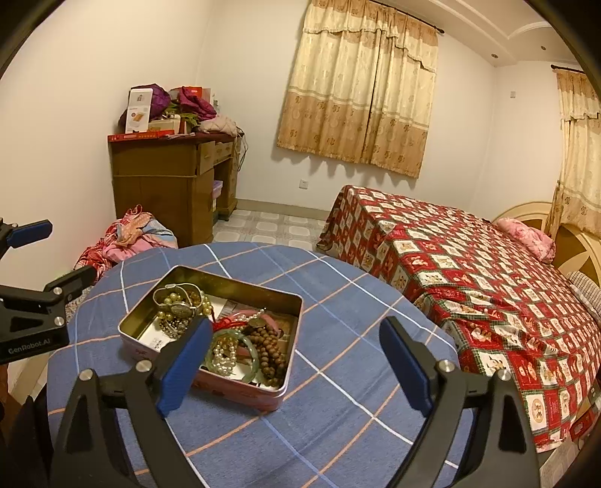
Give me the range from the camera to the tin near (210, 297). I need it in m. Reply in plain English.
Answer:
From the lens, the tin near (210, 297) is about 0.34 metres away.
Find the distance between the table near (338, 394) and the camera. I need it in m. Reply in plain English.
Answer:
The range from the camera to the table near (338, 394) is 0.23 metres.
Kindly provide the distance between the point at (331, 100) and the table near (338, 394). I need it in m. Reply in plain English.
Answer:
Between the point at (331, 100) and the table near (338, 394), the distance is 2.28 metres.
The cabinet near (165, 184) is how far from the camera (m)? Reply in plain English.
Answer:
The estimated depth of the cabinet near (165, 184) from the camera is 1.08 metres.
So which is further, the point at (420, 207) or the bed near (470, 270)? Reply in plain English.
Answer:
When the point at (420, 207) and the bed near (470, 270) are compared by camera distance, the farther is the point at (420, 207).
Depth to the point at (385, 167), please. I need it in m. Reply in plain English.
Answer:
The camera sees the point at (385, 167) at a depth of 2.11 metres.
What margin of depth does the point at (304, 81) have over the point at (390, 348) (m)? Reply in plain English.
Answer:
The point at (304, 81) is farther from the camera than the point at (390, 348) by 1.62 metres.
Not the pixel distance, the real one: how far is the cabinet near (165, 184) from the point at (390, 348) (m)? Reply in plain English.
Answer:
The cabinet near (165, 184) and the point at (390, 348) sit about 1.31 metres from each other.
